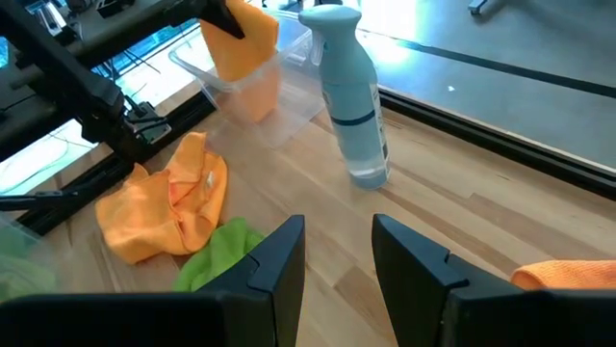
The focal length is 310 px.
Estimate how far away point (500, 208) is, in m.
0.366
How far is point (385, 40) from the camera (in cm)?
236.7
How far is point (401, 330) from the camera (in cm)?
8.1
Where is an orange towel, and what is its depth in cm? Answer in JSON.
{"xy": [552, 274], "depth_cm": 28.6}
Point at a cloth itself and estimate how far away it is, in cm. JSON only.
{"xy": [157, 217], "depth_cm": 49.6}
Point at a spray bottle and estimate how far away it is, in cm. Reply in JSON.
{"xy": [347, 71], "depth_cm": 29.9}
